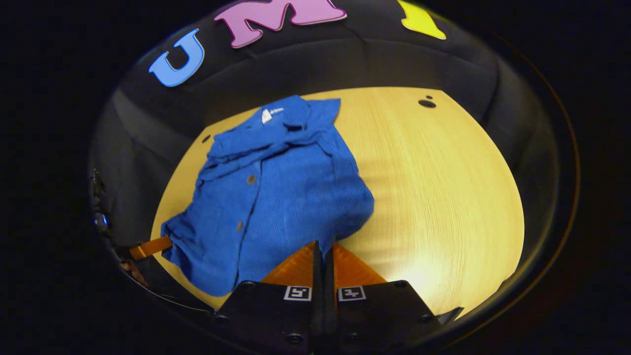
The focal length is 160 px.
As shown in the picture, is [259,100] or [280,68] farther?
[259,100]

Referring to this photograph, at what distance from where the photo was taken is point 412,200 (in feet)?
0.655

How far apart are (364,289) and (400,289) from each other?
2.1 centimetres

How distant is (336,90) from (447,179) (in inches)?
18.55

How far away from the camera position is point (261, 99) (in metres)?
0.513

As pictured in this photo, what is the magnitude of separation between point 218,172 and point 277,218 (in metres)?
0.230

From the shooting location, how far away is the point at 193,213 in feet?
0.924

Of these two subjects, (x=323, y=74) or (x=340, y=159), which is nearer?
(x=340, y=159)

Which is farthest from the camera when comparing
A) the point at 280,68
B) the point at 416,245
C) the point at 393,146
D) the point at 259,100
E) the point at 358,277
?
the point at 259,100

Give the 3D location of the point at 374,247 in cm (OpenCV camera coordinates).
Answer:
(7.5, 9.7, 17.9)

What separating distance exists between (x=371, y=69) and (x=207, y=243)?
67.6cm

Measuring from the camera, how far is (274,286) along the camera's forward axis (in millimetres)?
66

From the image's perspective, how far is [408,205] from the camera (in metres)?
0.197

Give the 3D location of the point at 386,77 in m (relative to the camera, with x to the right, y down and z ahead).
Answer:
(0.233, -0.390, 0.374)

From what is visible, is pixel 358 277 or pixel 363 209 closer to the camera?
pixel 358 277

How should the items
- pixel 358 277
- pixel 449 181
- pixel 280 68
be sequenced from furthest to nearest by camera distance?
pixel 280 68
pixel 449 181
pixel 358 277

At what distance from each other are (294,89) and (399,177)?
48.8 cm

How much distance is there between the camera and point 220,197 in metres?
0.289

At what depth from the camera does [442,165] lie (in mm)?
211

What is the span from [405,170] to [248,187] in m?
0.285

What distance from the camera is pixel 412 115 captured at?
30.1 centimetres

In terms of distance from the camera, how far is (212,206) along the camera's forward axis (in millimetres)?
281

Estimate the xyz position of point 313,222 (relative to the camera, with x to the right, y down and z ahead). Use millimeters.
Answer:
(-5, 66, 217)
